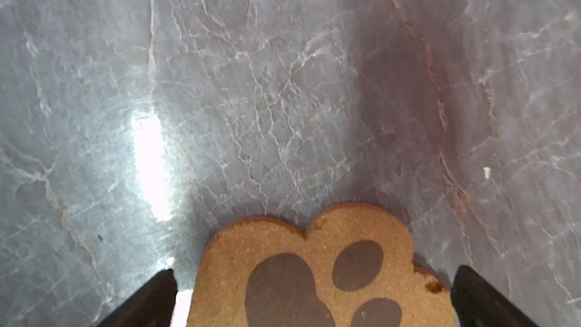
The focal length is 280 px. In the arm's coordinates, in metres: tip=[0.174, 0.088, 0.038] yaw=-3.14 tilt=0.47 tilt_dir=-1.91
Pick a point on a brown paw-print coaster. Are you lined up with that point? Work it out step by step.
Brown paw-print coaster: pixel (318, 301)
Going straight down, the gripper lands at: (300, 246)
Gap right in the image ≈ 0.008 m
Gap up in the image ≈ -0.024 m
Image right, in the arm's axes = (cos(yaw), sin(yaw)) = (cos(-3.14), sin(-3.14)) = (-1.000, -0.002)
Image up, in the arm's axes = (-sin(yaw), cos(yaw)) = (0.002, -1.000)
Move = gap right · image right + gap up · image up = 0.008 · (-1.000, -0.002) + (-0.024) · (0.002, -1.000) = (-0.008, 0.024) m
Target = tip + move = (0.174, 0.088) + (-0.008, 0.024) = (0.166, 0.112) m
Distance to move = √((-0.008)² + 0.024²) = 0.025 m
Lined up (within 0.02 m)? 0.025 ≥ 0.02, so no
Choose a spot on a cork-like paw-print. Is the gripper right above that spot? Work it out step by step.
Cork-like paw-print: pixel (290, 320)
Going straight down, the gripper lands at: (300, 246)
Gap right in the image ≈ -0.005 m
Gap up in the image ≈ -0.031 m
Image right, in the arm's axes = (cos(yaw), sin(yaw)) = (cos(-3.14), sin(-3.14)) = (-1.000, -0.002)
Image up, in the arm's axes = (-sin(yaw), cos(yaw)) = (0.002, -1.000)
Move = gap right · image right + gap up · image up = -0.005 · (-1.000, -0.002) + (-0.031) · (0.002, -1.000) = (0.005, 0.031) m
Target = tip + move = (0.174, 0.088) + (0.005, 0.031) = (0.179, 0.119) m
Distance to move = √(0.005² + 0.031²) = 0.031 m
Lined up (within 0.02 m)? 0.031 ≥ 0.02, so no
